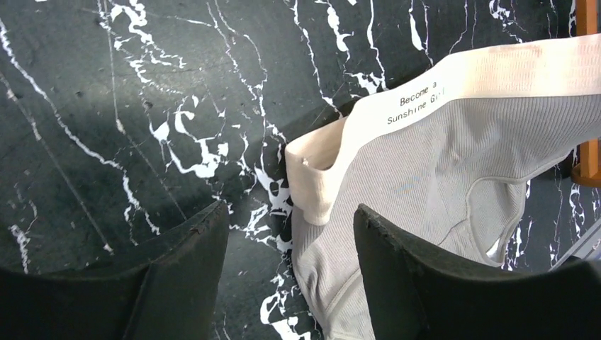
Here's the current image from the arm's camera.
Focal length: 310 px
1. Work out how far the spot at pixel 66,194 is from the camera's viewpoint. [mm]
approx. 146 millimeters
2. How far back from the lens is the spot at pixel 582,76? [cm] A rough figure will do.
approx. 18 centimeters
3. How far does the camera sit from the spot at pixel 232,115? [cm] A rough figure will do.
approx. 18 centimeters
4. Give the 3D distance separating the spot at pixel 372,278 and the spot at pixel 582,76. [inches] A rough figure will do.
approx. 7 inches
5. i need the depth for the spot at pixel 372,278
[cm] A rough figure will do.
approx. 11 centimeters
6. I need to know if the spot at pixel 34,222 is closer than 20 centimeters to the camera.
yes
